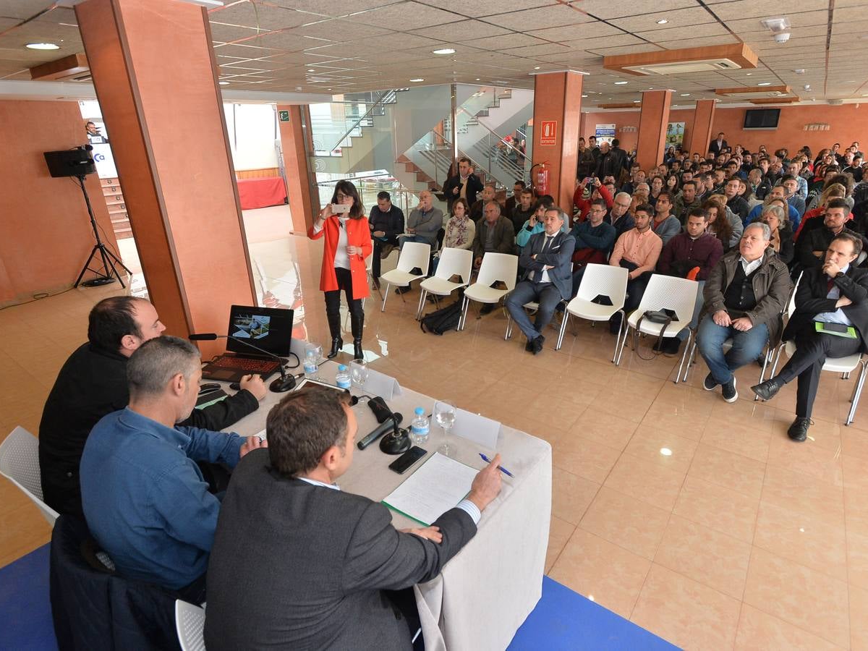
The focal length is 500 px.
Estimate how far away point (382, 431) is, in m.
2.370
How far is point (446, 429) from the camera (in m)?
2.332
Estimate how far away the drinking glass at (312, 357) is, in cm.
303.4
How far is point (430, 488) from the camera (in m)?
2.004
